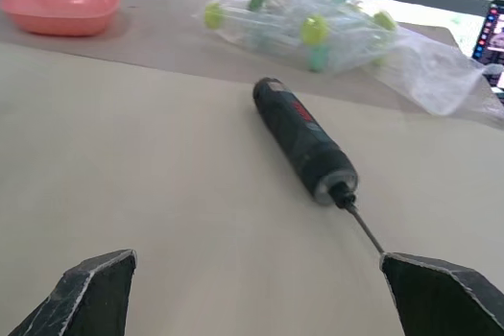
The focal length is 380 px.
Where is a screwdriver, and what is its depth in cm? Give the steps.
Position in the image: (326, 173)
Edges: (301, 180), (343, 152)
Span in pixels = √((343 − 301)² + (180 − 152)²) = 50 px
True span ≈ 3.8 cm
Depth = focal length × true span / span in pixels = 380 × 3.8 / 50 = 28.9 cm
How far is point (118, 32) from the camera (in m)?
0.484
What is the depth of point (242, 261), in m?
0.239
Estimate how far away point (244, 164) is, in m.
0.312
